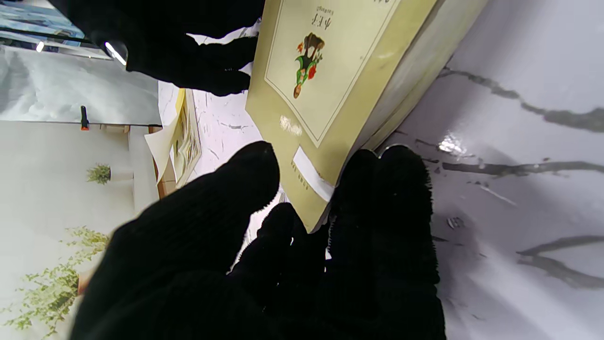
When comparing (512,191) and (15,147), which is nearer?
(512,191)

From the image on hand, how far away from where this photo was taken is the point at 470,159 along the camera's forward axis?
0.09 metres

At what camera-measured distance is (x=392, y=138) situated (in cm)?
11.1

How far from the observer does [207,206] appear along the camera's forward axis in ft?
0.21

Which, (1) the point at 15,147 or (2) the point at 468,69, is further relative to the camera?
(1) the point at 15,147

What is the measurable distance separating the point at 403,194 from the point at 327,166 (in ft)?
0.15

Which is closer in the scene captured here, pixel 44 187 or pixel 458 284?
pixel 458 284

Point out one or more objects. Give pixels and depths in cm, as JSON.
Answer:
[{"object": "cover", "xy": [306, 61], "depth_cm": 14.0}]

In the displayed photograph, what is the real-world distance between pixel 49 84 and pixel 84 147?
1.66 meters

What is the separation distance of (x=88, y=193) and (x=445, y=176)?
0.93 m

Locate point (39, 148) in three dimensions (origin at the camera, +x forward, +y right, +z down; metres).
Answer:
(0.830, -0.826, -0.097)

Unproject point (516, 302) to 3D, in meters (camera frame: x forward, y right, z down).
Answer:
(0.078, 0.070, 0.038)

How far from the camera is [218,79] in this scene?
19.8cm

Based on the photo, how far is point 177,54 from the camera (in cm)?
18.5

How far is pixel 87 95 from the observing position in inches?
75.99

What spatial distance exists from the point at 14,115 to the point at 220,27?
2.26 meters

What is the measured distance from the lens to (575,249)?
0.219 feet

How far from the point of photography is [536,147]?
7.2 centimetres
